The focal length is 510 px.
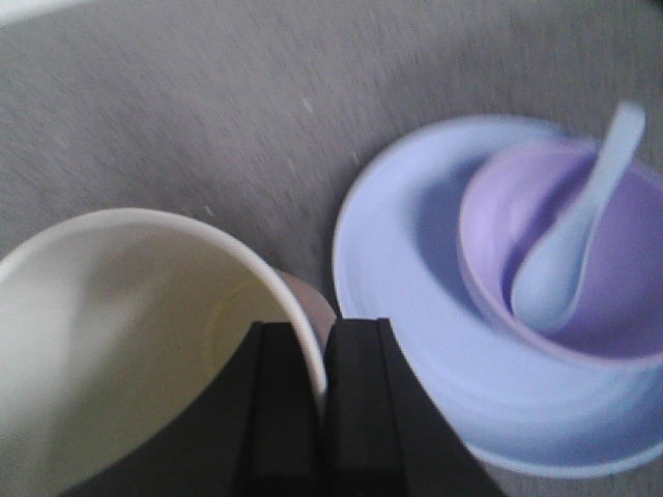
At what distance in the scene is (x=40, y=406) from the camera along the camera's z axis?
13.0cm

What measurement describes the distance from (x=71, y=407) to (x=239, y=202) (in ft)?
0.755

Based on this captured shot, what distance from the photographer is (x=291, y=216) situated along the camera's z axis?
35.2cm

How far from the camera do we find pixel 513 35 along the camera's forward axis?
1.460 ft

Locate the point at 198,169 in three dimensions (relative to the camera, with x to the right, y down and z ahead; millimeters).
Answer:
(-89, -43, 373)

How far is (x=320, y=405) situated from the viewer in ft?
0.285

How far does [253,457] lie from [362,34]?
0.422 m

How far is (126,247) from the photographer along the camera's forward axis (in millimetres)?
126

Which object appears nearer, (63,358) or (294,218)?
(63,358)

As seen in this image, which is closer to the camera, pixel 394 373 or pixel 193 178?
pixel 394 373

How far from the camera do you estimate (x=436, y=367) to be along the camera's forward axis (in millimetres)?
294

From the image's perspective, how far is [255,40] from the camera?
43.8cm

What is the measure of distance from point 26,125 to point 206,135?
0.137 m

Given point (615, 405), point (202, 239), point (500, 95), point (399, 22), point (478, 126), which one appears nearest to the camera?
point (202, 239)

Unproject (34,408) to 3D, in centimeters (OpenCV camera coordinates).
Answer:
(-7.2, 4.5, 12.9)

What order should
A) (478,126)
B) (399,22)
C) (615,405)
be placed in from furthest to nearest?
(399,22), (478,126), (615,405)

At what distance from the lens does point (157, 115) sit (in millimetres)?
397

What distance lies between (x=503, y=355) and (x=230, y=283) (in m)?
0.197

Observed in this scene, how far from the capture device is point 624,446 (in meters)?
0.275

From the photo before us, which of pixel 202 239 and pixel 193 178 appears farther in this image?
pixel 193 178

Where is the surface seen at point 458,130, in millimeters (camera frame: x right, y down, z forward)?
(96, -68, 359)

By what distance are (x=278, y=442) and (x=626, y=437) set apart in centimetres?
27.8

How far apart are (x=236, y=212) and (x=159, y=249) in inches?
8.80
